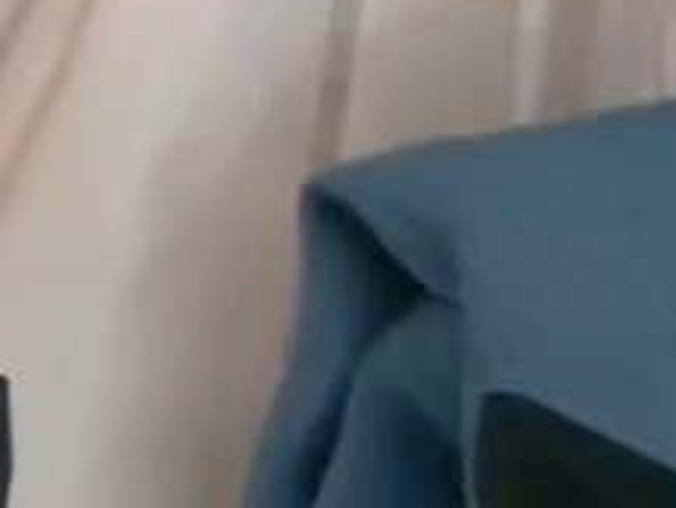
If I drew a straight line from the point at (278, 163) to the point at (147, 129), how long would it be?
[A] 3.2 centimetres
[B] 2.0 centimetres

A

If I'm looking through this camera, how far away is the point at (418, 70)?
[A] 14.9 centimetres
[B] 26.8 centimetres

B

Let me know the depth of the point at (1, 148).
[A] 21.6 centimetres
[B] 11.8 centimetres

A

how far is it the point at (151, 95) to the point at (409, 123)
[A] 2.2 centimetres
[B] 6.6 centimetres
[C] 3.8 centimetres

B

